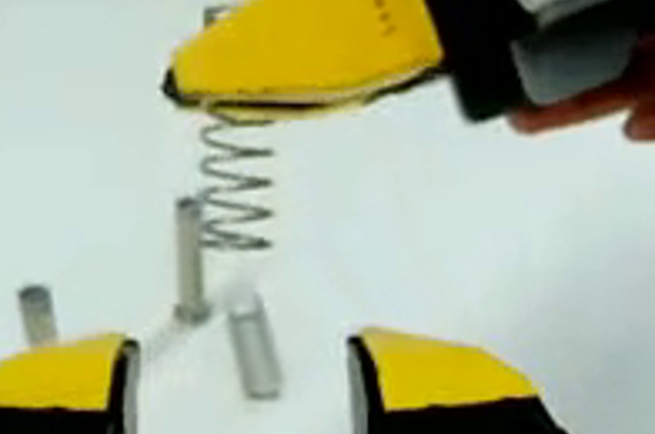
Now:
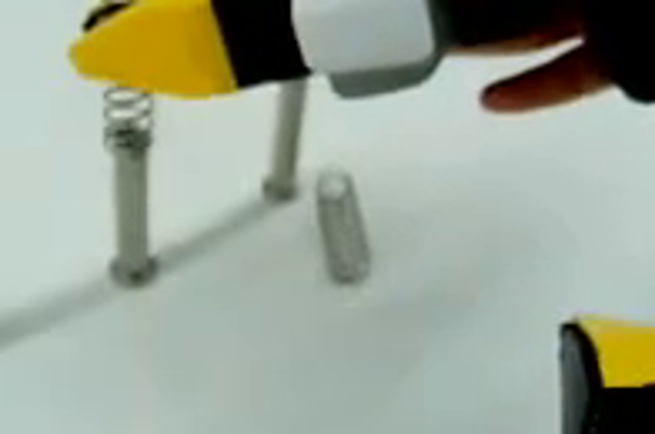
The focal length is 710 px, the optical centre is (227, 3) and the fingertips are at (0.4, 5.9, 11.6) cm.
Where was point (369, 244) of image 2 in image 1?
[281, 359]
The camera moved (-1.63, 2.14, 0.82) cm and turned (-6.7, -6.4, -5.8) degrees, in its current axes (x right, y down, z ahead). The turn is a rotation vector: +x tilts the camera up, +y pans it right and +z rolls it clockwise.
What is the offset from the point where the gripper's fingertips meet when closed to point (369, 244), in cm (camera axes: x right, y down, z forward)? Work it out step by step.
In image 1: (281, 359)
Lens distortion: too large to triangulate
Depth by eye: about 26.1 cm
Right of the camera: about 5.5 cm
Down from the camera: about 9.4 cm
From the fingertips = (right, down, depth) - fingertips = (5.5, 9.4, 26.1) - (0.4, 5.9, 11.6) = (5.1, 3.5, 14.5) cm
Between the fingers? no
